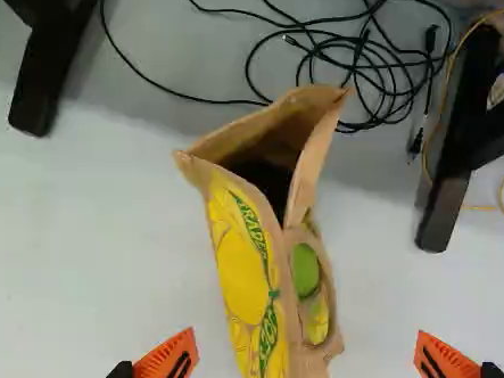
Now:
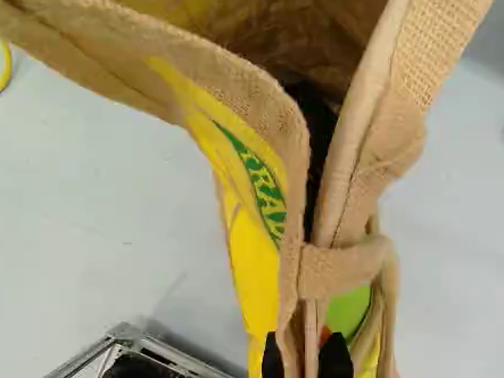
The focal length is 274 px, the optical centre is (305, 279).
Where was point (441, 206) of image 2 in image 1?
[372, 312]
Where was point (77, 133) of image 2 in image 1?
[3, 292]
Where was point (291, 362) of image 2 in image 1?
moved
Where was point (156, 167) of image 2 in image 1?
[84, 315]
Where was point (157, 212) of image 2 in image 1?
[85, 359]
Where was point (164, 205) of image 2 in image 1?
[93, 351]
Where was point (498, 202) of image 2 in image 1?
[422, 300]
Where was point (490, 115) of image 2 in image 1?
[395, 231]
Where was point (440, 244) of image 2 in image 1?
[379, 346]
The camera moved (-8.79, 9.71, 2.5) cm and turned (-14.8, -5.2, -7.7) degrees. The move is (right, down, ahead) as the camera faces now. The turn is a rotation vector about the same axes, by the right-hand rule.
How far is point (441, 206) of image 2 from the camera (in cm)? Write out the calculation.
In image 1: (372, 312)
Lens distortion: small
Corrected for the turn = (372, 312) rotated by (14.8, 5.2, 7.7) degrees = (399, 252)
Disparity in y = 252 - 206 = 46 px
Pixels from centre = 252 - 279 = -27 px
Depth = (focal length × move down - pixels from centre × move ahead) / disparity = (274 × 9.71 - (-27) × 2.5) / 46 = (2660.54 - (-67.5)) / 46 = 2728.04 / 46 = 59.3 cm
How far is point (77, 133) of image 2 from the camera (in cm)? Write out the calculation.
In image 1: (3, 292)
Lens distortion: too large to triangulate
Estimated depth ≈ 53.8 cm
